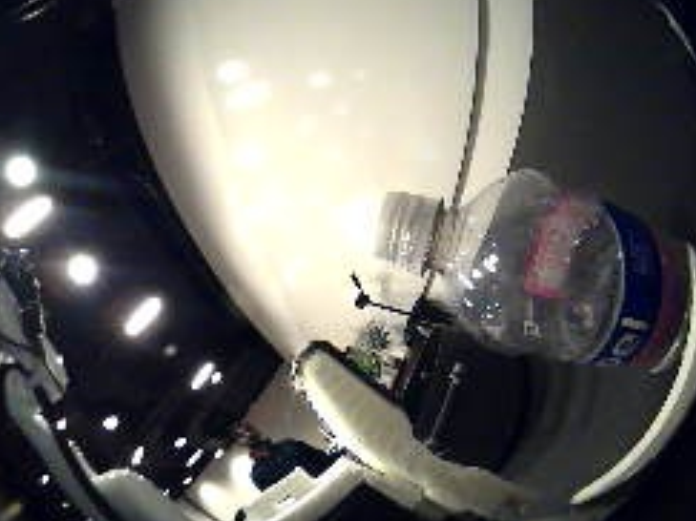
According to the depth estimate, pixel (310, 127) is 32.2 inches from the camera.
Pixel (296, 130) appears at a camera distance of 33.7 inches.
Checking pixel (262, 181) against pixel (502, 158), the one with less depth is pixel (502, 158).
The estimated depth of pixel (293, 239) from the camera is 58.4 inches.
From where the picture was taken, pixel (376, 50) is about 19.5 inches away.
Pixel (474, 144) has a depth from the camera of 23.9 inches.
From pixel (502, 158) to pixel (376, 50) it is 21.8 inches.
